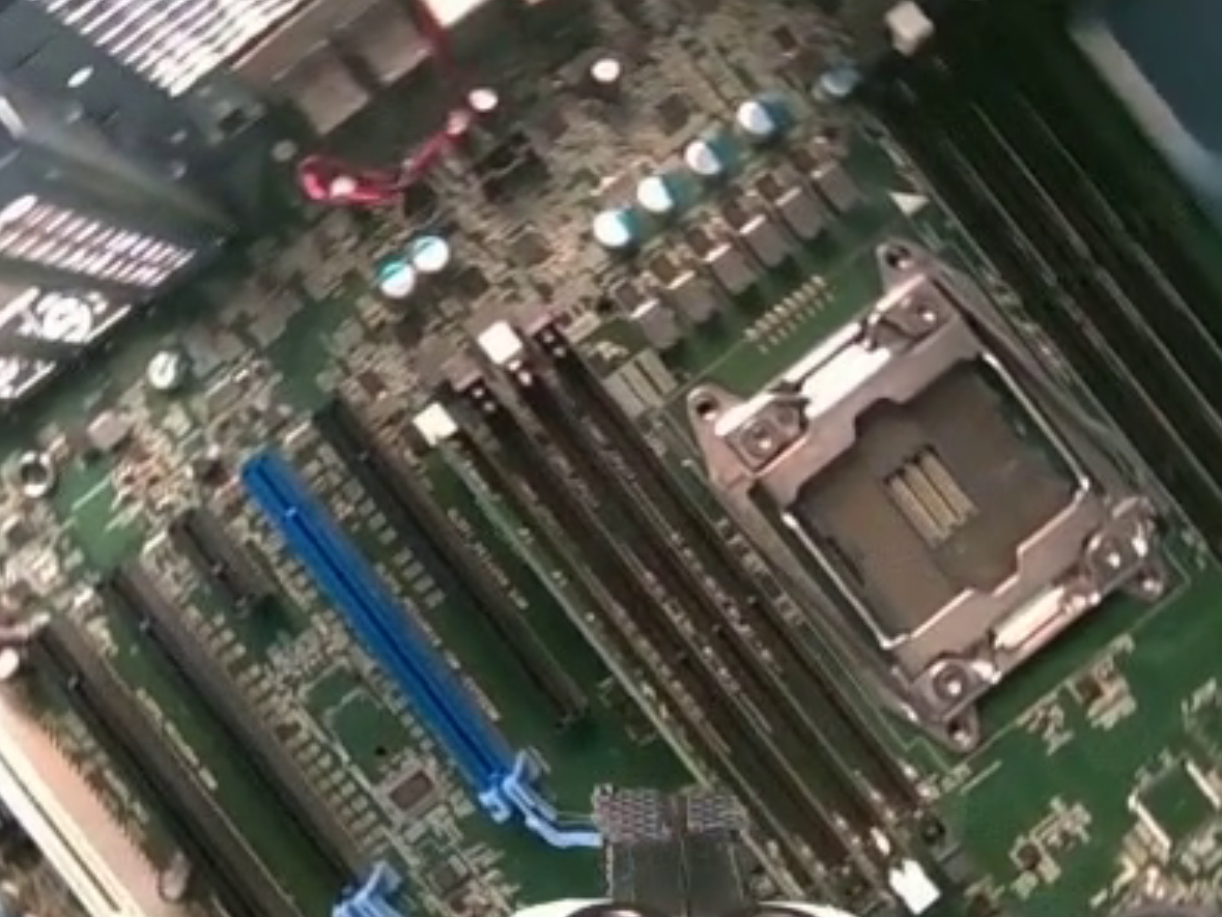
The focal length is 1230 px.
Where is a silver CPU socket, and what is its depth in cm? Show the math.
Pixel: (949, 505)
Edges: (819, 352), (1052, 635)
Size in the image = sqrt((1052 - 819)^2 + (635 - 352)^2) = 367 px
Actual size ≈ 8.3 cm
Distance = focal length * actual size / size in the image = 1230 * 8.3 / 367 = 27.8 cm
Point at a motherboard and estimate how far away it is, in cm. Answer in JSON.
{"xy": [797, 442], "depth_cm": 27.5}
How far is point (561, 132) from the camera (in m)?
0.28
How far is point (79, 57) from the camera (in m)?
0.20
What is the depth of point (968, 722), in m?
0.28
